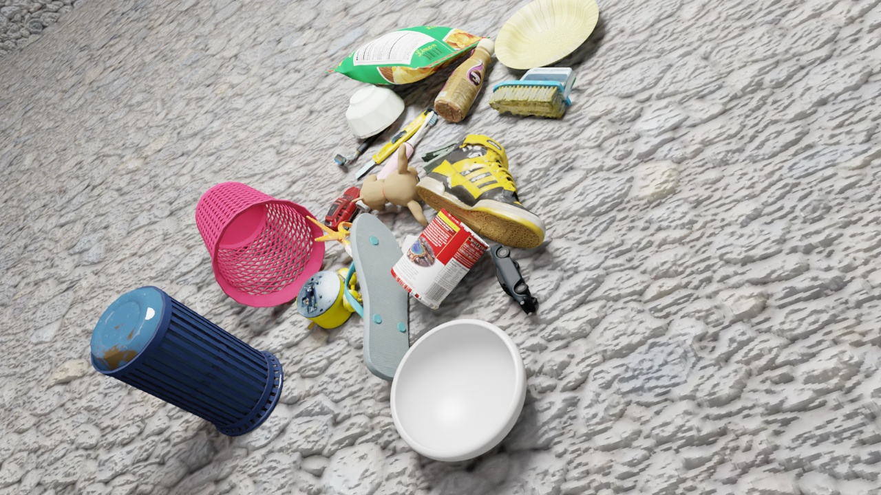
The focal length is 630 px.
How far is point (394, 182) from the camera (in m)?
0.978
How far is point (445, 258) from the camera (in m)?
0.846
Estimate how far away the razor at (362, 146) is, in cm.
119.1
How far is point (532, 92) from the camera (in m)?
0.999
